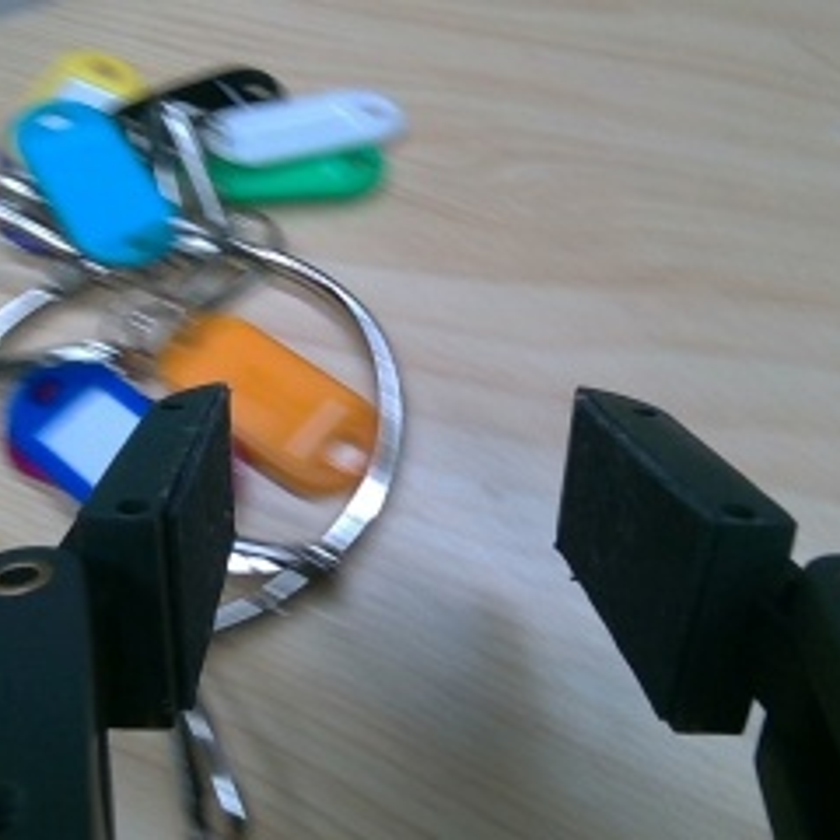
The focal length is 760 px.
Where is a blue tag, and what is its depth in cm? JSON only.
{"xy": [78, 411], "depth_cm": 14.0}
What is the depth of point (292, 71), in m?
0.198
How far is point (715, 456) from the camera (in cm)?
8.2
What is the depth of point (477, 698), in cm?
12.1
